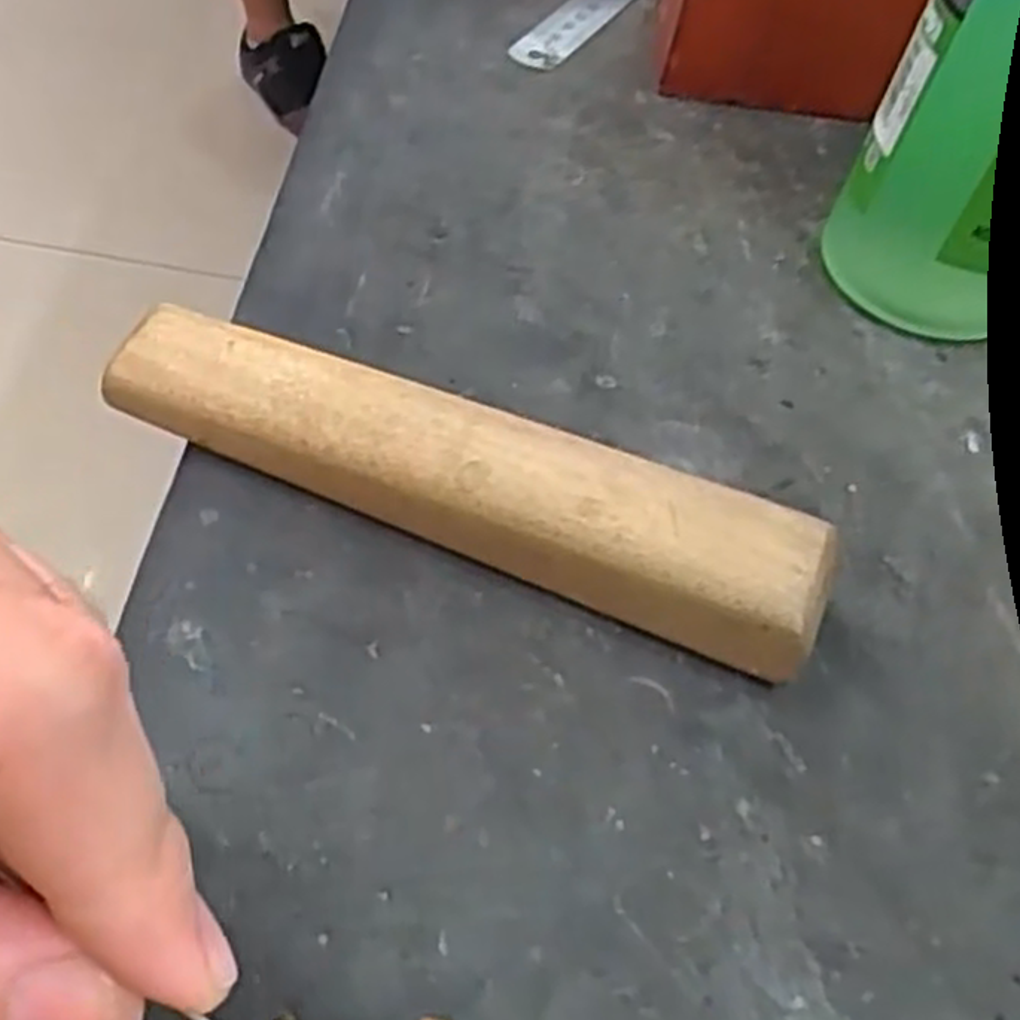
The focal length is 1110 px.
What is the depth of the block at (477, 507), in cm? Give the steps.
Edges: (129, 333), (824, 612)
Actual size ≈ 18.1 cm
Size in the image = √((824 − 129)² + (612 − 333)²) = 749 px
Depth = focal length × actual size / size in the image = 1110 × 18.1 / 749 = 26.8 cm
